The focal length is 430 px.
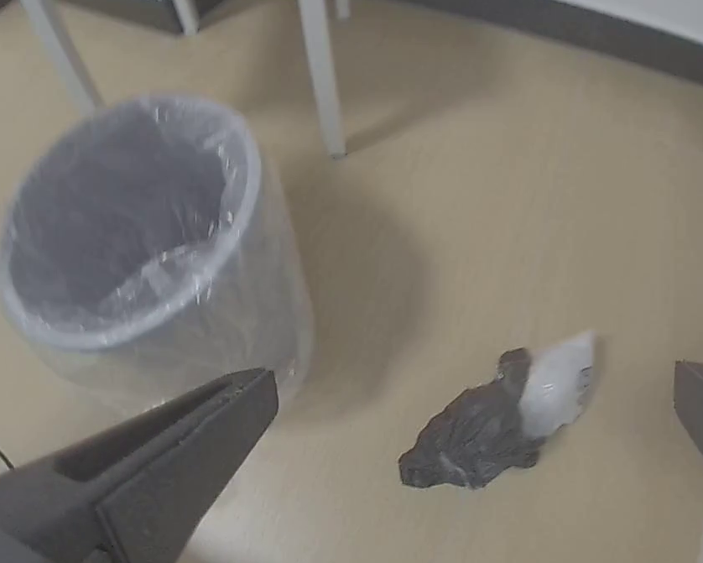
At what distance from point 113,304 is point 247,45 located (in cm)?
61.5

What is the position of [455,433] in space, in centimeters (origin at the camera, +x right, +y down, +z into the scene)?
(8.2, 13.1, 36.6)

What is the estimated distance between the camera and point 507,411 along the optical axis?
14.19 inches

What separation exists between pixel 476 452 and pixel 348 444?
160 mm

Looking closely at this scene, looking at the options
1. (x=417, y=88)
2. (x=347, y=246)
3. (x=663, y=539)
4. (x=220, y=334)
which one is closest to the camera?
(x=220, y=334)

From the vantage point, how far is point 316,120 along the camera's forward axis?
2.167ft

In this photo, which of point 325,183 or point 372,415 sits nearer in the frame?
point 372,415

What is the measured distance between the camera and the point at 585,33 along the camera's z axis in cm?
64.5

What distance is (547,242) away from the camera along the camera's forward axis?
522 millimetres

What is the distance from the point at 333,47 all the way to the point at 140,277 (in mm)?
581

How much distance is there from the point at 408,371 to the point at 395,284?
0.343 ft

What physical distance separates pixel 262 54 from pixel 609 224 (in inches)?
26.52

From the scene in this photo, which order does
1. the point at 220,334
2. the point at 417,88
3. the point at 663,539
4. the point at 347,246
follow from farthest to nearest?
the point at 417,88
the point at 347,246
the point at 663,539
the point at 220,334

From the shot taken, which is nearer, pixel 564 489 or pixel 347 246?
pixel 564 489

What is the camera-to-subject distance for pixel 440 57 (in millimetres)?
700

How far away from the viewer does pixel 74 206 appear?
1.240 ft

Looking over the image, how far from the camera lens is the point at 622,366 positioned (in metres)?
0.443

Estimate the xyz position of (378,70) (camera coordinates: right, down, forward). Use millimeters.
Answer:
(36, -364, 702)

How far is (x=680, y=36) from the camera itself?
54.1 centimetres

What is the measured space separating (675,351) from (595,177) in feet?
0.895

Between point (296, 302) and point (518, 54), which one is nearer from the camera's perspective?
point (296, 302)

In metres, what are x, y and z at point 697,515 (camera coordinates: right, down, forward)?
(0.337, 0.278, 0.359)

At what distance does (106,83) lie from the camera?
2.525 ft
